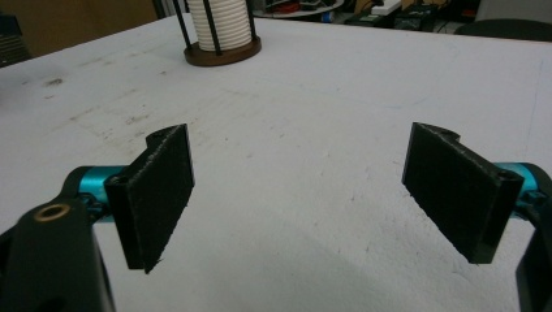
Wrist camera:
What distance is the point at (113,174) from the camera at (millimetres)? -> Relative to the camera, the point at (113,174) sits at a depth of 80 millimetres.
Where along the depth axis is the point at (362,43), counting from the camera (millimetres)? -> Seen from the camera, the point at (362,43) lies at a depth of 360 millimetres.
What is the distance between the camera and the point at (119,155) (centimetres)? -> The depth of the point at (119,155) is 22.6 centimetres.
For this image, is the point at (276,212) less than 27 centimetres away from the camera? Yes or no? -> yes
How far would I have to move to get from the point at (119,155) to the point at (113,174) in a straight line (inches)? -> Measured in 3D, the distance from the point at (119,155) to the point at (113,174) is 6.5 inches.
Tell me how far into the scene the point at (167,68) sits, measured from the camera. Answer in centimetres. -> The camera is separated from the point at (167,68) by 37.1 centimetres.
